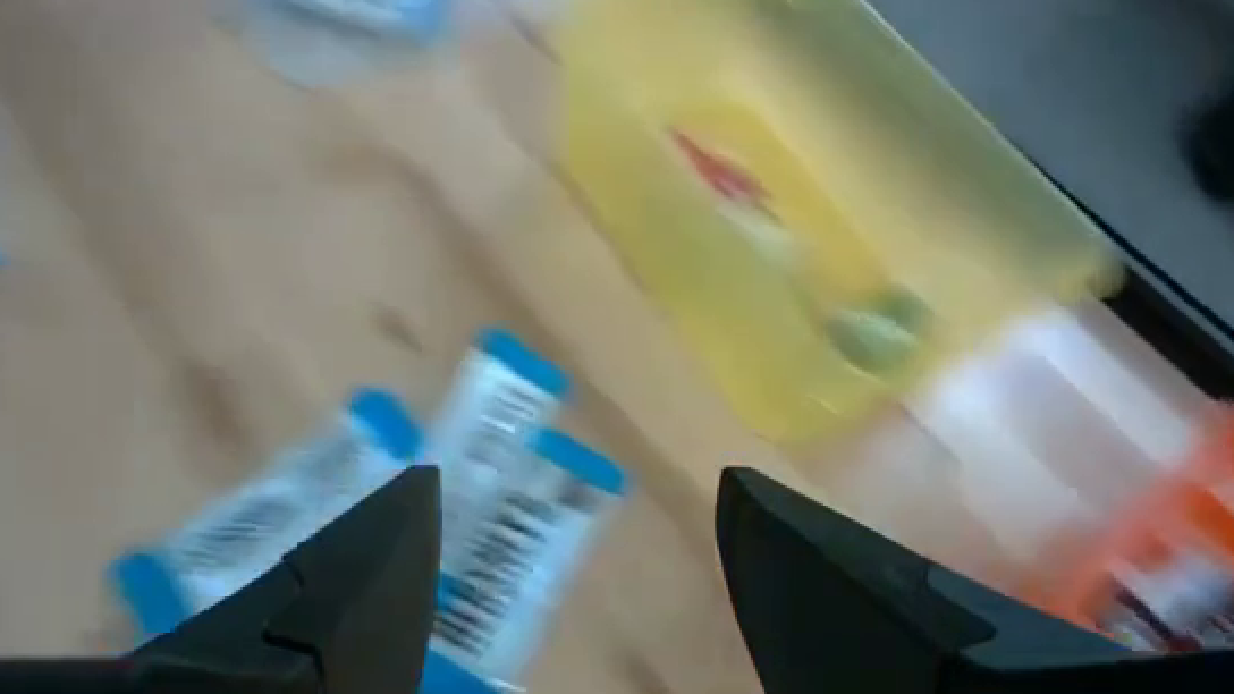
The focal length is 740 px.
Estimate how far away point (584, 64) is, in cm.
26.2
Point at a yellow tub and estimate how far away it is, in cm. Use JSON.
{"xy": [833, 221], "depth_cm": 32.4}
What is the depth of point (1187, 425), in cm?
30.1
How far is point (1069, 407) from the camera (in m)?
0.30
